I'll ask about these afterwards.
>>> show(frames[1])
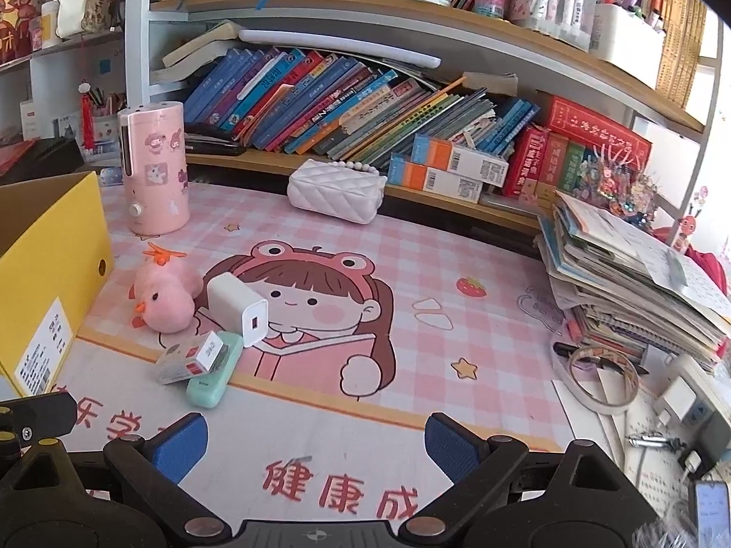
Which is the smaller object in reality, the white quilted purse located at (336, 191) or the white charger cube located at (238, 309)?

the white charger cube

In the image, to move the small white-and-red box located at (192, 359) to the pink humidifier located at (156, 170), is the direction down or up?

up

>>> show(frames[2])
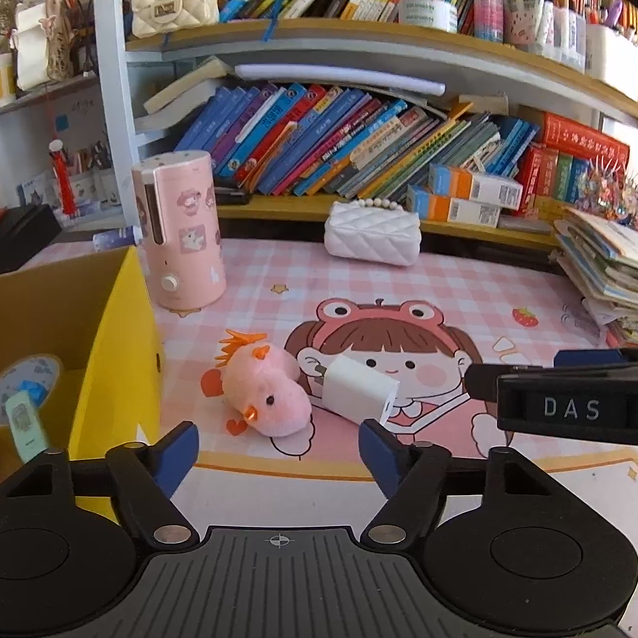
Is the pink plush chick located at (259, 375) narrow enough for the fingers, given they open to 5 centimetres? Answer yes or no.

no

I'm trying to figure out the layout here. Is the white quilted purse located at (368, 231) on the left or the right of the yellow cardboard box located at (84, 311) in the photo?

right

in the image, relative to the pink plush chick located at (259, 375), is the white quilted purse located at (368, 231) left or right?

right

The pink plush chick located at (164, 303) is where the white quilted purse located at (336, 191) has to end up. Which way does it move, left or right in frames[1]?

left

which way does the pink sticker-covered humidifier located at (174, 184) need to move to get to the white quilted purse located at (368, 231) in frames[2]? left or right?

right

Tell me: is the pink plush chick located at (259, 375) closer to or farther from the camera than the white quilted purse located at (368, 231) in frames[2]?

closer

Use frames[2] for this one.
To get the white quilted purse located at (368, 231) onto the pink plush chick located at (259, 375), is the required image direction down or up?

down

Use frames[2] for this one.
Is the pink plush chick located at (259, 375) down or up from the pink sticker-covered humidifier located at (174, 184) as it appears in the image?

down

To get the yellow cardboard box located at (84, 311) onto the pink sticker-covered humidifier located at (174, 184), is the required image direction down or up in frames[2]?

up

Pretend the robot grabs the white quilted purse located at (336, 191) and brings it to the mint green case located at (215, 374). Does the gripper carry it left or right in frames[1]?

left

